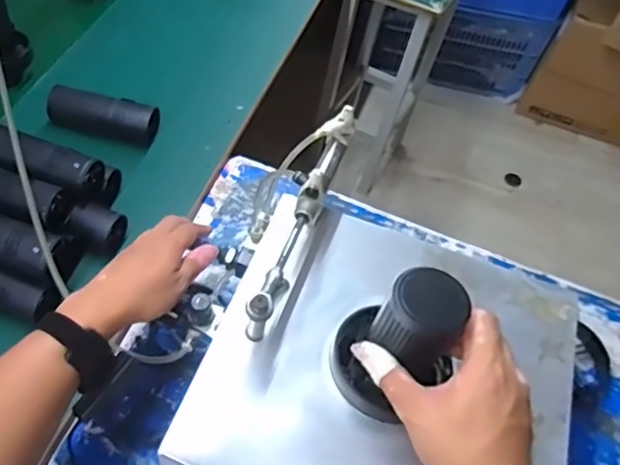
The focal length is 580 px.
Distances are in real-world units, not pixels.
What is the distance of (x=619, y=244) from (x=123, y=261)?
65.53 inches

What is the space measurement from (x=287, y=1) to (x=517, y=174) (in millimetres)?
1130

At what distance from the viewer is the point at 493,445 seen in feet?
1.360

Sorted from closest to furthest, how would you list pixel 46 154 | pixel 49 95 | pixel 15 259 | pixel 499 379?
1. pixel 499 379
2. pixel 15 259
3. pixel 46 154
4. pixel 49 95

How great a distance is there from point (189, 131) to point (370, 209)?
0.951ft

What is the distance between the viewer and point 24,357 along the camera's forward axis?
439mm

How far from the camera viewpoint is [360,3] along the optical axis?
144.6cm

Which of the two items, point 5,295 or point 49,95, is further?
point 49,95

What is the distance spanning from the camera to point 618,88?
1937 mm

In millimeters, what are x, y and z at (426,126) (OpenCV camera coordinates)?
(361, -349, 2018)

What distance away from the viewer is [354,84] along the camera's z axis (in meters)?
1.797

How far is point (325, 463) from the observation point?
0.479 metres

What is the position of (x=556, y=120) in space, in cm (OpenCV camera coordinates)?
(80.0, -37.9, 214.8)

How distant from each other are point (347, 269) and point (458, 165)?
4.840ft

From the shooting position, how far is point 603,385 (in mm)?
745

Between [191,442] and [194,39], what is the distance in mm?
731

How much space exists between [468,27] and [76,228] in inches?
66.76

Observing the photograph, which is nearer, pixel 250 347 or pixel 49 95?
pixel 250 347

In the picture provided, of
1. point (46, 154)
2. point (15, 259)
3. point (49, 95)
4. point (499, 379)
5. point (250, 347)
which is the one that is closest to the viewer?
point (499, 379)

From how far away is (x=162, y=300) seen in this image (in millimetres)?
528

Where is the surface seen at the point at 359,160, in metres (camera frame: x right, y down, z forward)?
(0.139, -0.228, 1.885)

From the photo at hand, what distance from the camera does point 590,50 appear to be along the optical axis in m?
1.866

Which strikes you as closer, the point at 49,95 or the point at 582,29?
the point at 49,95
